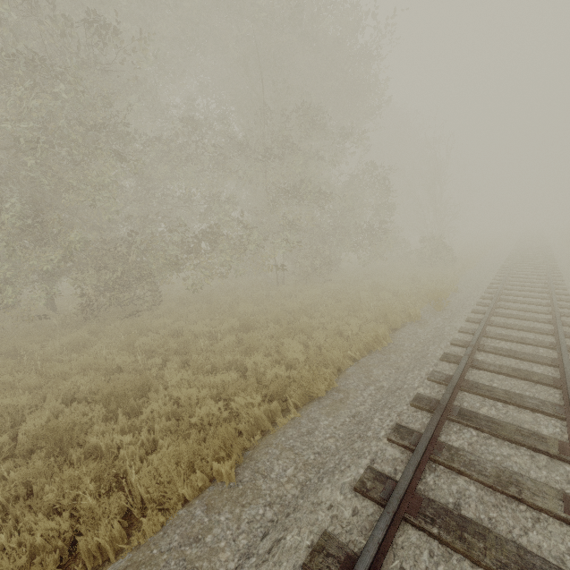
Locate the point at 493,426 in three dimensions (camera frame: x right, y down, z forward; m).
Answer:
(3.05, 2.07, 4.19)

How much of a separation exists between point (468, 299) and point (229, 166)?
37.3 feet

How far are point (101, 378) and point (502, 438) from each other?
8.23 m

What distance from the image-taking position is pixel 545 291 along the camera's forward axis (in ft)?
36.3

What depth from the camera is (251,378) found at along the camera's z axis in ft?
21.3

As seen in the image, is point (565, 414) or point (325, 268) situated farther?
point (325, 268)

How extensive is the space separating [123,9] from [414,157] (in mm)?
32934

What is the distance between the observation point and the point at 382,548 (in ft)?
8.82

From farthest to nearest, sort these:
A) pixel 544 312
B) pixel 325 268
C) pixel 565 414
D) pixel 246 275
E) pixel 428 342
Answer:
1. pixel 246 275
2. pixel 325 268
3. pixel 544 312
4. pixel 428 342
5. pixel 565 414

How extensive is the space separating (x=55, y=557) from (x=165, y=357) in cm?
514

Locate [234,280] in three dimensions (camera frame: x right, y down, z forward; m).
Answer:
(-2.89, -0.25, 16.53)

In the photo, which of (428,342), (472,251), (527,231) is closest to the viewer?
(428,342)

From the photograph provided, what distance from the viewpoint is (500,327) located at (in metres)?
7.91

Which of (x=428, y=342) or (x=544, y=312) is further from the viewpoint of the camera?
(x=544, y=312)

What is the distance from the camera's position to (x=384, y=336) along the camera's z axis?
7.73 metres

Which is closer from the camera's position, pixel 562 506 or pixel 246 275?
pixel 562 506

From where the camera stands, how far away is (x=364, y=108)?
16936 millimetres

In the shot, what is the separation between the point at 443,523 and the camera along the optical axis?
2899 millimetres

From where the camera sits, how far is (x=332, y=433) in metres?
4.48

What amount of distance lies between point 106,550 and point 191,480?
1089 mm

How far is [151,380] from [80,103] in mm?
8487

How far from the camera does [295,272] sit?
18.0m
